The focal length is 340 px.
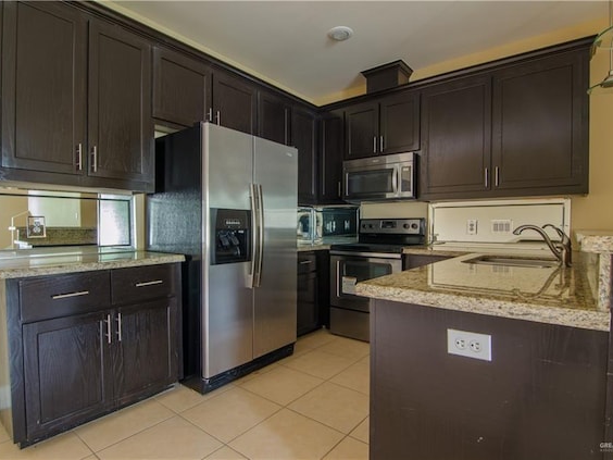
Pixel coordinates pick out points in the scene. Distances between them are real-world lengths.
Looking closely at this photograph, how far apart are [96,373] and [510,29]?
3.70 metres

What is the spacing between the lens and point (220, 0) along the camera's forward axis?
7.50 ft

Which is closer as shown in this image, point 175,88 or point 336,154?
point 175,88

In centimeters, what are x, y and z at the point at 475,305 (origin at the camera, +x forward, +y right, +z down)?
(87, 44, 20)

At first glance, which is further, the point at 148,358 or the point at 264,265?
the point at 264,265

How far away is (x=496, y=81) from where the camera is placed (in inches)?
106

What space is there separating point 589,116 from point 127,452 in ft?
11.7

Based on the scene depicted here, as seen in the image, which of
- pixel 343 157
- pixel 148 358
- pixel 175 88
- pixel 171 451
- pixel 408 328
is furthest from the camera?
pixel 343 157

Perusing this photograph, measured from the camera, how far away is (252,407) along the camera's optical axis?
202 cm

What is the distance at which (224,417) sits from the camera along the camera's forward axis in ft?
6.30

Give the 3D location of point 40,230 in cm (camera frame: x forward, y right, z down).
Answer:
(214, -166, 0)

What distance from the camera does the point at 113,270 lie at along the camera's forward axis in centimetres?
189

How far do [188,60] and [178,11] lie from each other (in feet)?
1.06

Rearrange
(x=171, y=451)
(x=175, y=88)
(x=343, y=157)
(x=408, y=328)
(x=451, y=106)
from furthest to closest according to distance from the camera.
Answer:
(x=343, y=157) > (x=451, y=106) > (x=175, y=88) > (x=171, y=451) > (x=408, y=328)

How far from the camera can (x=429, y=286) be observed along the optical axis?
3.35 feet

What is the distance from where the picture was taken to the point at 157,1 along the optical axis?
2.32 meters

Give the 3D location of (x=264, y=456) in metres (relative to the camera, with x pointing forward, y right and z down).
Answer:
(1.59, -0.20, 1.06)

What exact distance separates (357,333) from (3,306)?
251 cm

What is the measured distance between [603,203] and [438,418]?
2508 millimetres

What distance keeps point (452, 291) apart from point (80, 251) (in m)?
2.38

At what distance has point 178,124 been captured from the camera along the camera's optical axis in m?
2.46

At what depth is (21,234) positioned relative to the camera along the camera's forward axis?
2072mm

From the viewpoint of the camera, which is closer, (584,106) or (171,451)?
(171,451)
